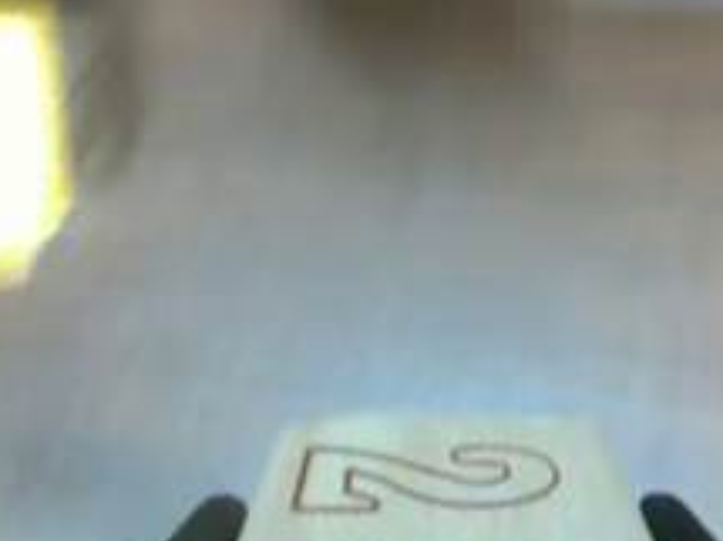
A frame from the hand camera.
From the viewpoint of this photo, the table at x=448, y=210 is 172 millimeters away.
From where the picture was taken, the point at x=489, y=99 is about 168 millimeters away.
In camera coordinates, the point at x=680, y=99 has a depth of 166 millimeters.
